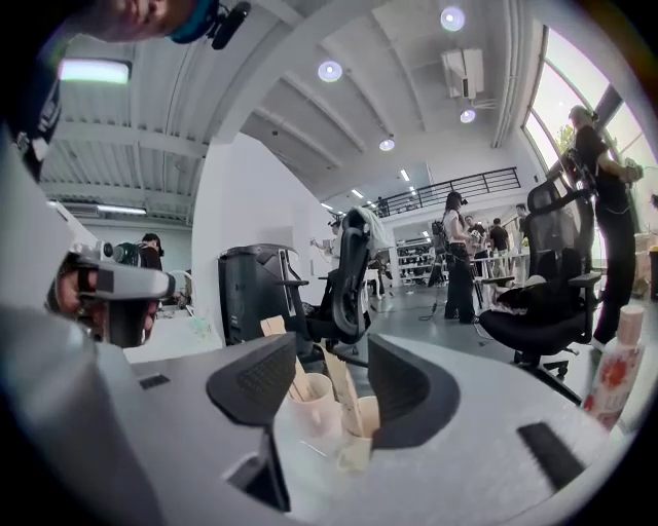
Query: Range to the point at (452, 343), in feet? No need to be exact.
Result: 4 feet
Query: Work out how far the point at (454, 162) is from the point at (452, 343). In feet, please. No need to be exact.
Result: 20 feet
Query: Figure out whether the point at (214, 258) or the point at (288, 212) is nearer the camera.
Result: the point at (214, 258)
Query: Could you estimate how far the point at (323, 262) is from the camera, in feet? No need to be exact.
Result: 9 feet
